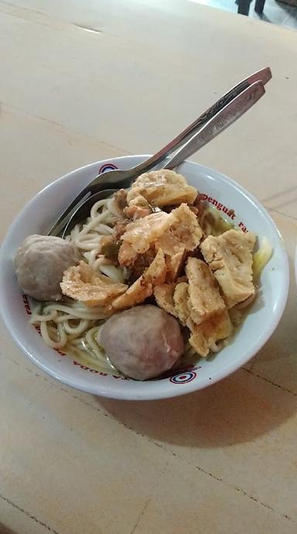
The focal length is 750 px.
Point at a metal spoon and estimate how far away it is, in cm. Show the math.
Pixel: (185, 149)
Edges: (61, 233), (264, 90)
Size in the image = sqrt((264 - 61)^2 + (233 - 90)^2) = 248 px
True size: about 15.7 cm
Depth = focal length * true size / size in the image = 750 * 15.7 / 248 = 47.5 cm
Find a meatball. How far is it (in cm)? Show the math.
Pixel: (142, 341)
Edges: (100, 337), (182, 345)
Size in the image = sqrt((182 - 100)^2 + (345 - 337)^2) = 82 px
True size: about 4.6 cm
Depth = focal length * true size / size in the image = 750 * 4.6 / 82 = 42.1 cm
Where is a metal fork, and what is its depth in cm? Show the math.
Pixel: (158, 157)
Edges: (48, 233), (271, 73)
Size in the image = sqrt((271 - 48)^2 + (233 - 73)^2) = 274 px
True size: about 18.3 cm
Depth = focal length * true size / size in the image = 750 * 18.3 / 274 = 50.1 cm
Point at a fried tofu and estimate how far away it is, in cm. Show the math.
Pixel: (231, 264)
Edges: (224, 232), (240, 302)
Size in the image = sqrt((240 - 224)^2 + (302 - 232)^2) = 72 px
True size: about 4.2 cm
Depth = focal length * true size / size in the image = 750 * 4.2 / 72 = 43.8 cm
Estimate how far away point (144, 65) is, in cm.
65.8
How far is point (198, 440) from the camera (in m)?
0.425
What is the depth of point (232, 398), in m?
0.439
